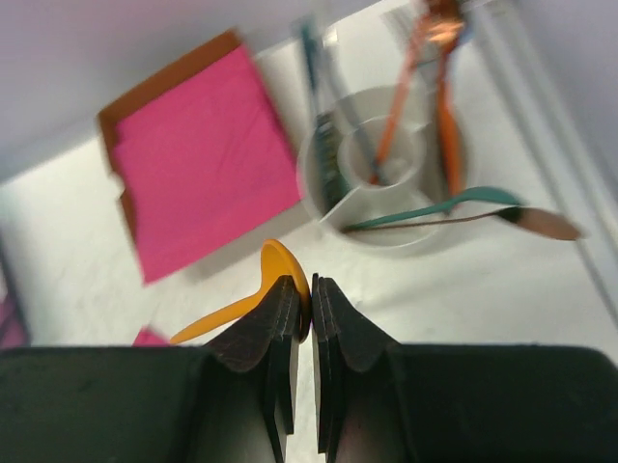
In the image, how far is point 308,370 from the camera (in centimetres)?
40.4

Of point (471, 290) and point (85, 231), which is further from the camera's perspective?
point (85, 231)

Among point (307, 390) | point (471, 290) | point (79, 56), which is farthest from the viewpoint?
point (79, 56)

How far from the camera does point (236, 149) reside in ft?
1.422

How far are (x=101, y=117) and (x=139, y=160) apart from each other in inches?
3.08

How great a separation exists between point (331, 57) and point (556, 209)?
1.002 ft

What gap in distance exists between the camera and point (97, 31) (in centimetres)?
40.9

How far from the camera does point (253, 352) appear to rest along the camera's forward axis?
73 mm

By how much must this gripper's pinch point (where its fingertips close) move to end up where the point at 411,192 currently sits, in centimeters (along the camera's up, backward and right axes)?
(5.1, -17.2, 9.1)

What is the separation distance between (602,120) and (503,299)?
203 mm

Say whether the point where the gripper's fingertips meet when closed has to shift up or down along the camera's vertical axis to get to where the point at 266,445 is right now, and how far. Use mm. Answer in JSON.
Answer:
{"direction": "down", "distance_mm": 18}

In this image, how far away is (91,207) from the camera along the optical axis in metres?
0.524

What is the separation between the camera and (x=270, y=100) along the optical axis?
0.427 m

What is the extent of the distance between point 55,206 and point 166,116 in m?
0.227

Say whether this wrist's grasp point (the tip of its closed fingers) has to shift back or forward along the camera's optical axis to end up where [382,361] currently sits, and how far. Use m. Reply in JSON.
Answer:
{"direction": "back", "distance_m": 0.116}

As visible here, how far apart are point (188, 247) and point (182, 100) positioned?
0.196 m

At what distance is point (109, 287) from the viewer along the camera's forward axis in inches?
19.35

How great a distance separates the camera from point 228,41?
0.454 metres

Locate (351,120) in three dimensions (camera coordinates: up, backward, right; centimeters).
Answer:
(10.3, -35.4, 4.2)

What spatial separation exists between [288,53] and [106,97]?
9.91 inches

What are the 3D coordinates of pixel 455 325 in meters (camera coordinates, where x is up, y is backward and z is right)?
(-0.094, -0.374, 0.147)

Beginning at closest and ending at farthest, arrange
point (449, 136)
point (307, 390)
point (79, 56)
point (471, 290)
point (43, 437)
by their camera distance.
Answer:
point (43, 437) → point (449, 136) → point (471, 290) → point (307, 390) → point (79, 56)

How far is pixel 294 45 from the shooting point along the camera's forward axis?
1.592 feet

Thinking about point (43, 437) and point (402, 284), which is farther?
point (402, 284)

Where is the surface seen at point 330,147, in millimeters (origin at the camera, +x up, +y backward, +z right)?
(76, -349, 22)

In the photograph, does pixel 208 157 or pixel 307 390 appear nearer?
pixel 307 390

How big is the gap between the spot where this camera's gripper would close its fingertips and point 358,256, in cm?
27.0
